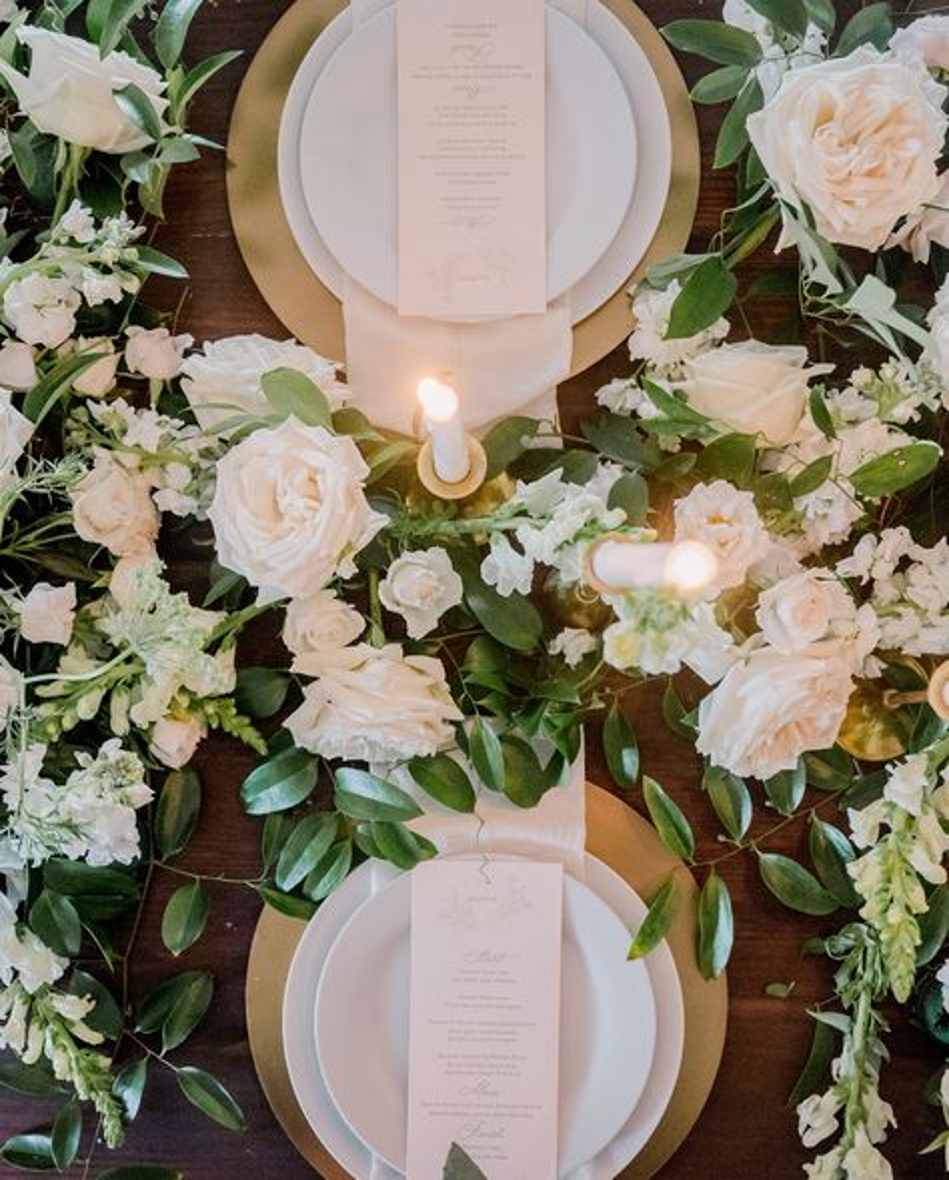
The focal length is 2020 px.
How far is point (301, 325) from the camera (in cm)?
138.6
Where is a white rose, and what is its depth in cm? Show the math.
Pixel: (293, 509)
Endpoints: (273, 600), (309, 427)
Size in pixels = sqrt((309 - 273)**2 + (600 - 427)**2) = 177 px
Physical size ~ 10.6 cm
Distance from the camera = focal length * physical size / size in pixels = 2020 * 10.6 / 177 = 121.0 cm
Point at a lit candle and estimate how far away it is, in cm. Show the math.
Pixel: (445, 429)
Endpoints: (429, 377), (457, 481)
Size in pixels = sqrt((457 - 429)**2 + (481 - 377)**2) = 108 px
Physical size ~ 6.6 cm
Distance from the camera = focal length * physical size / size in pixels = 2020 * 6.6 / 108 = 123.4 cm
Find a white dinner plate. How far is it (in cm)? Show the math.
Pixel: (583, 1024)
Endpoints: (315, 1020), (655, 1028)
Size in pixels = sqrt((655 - 315)**2 + (1028 - 1020)**2) = 340 px
Physical size ~ 22.8 cm
Distance from the camera = focal length * physical size / size in pixels = 2020 * 22.8 / 340 = 135.5 cm
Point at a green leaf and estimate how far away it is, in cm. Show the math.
Pixel: (715, 926)
Endpoints: (713, 978), (715, 872)
Size in pixels = sqrt((715 - 713)**2 + (978 - 872)**2) = 106 px
Physical size ~ 7.1 cm
Distance from the camera = focal length * physical size / size in pixels = 2020 * 7.1 / 106 = 135.3 cm
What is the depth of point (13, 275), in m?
1.283
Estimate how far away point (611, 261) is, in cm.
137.2
